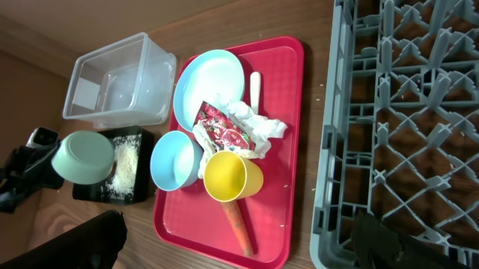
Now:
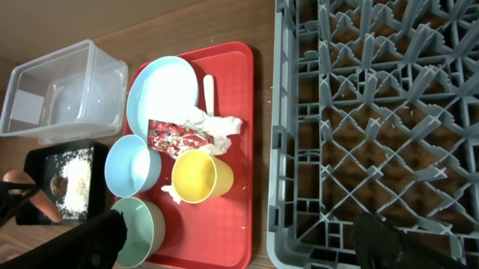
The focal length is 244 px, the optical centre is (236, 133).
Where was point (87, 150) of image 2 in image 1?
[135, 136]
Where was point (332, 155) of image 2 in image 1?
[385, 161]
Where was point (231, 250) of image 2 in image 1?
[268, 247]
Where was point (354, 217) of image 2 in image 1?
[406, 230]
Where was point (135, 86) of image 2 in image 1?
[182, 78]
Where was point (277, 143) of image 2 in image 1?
[326, 143]
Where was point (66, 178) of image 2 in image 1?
[115, 161]
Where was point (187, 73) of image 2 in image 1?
[234, 67]
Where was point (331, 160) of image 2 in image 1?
[383, 165]
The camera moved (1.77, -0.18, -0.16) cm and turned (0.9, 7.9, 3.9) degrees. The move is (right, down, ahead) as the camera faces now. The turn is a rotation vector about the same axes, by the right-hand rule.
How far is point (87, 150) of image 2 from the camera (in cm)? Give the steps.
Match in image 1: (135, 136)
Lens distortion: small
With the camera's turn undone = (135, 136) rotated by (-0.9, -7.9, -3.9) degrees = (93, 149)
Shift in x = 93 - 87 = 6 px, too small to triangulate
Depth by eye ≈ 58.3 cm
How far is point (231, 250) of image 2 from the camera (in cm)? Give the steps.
Match in image 1: (268, 247)
Lens distortion: small
With the camera's turn undone = (268, 247) rotated by (-0.9, -7.9, -3.9) degrees = (242, 249)
Shift in x = 242 - 231 = 11 px
Pixels from centre = 242 - 236 = 6 px
Depth = (focal length · move right - pixels from centre · move ahead) / shift = (244 · 1.77 - 6 · (-0.16)) / 11 = (431.88 - (-0.96)) / 11 = 432.84 / 11 = 39.3 cm
